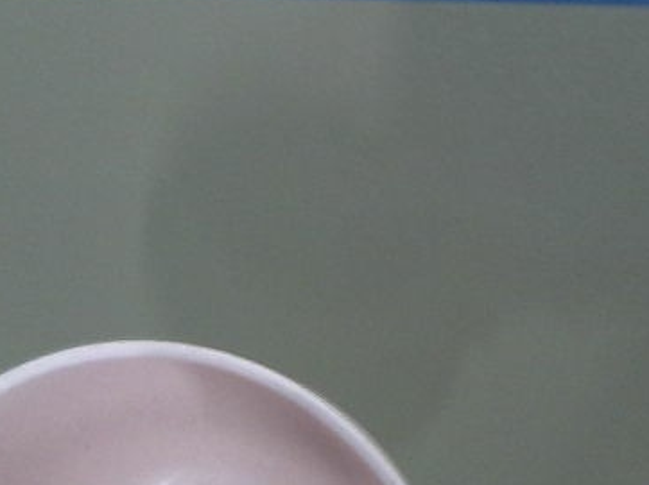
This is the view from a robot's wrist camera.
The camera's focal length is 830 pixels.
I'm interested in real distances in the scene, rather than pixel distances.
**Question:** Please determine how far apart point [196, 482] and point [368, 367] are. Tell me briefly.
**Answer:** About 10.3 cm.

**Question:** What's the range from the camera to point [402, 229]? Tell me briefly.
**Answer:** That's 29.1 cm.

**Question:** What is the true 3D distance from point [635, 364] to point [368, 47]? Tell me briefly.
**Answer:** Close to 14.2 cm.

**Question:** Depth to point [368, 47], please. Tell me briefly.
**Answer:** I'd say 29.4 cm.

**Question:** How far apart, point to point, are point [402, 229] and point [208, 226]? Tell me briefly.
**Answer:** About 7.7 cm.

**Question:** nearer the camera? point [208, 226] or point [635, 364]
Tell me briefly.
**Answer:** Point [635, 364] is the nearer one.

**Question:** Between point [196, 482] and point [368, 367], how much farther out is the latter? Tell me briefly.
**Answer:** By about 9.1 cm.

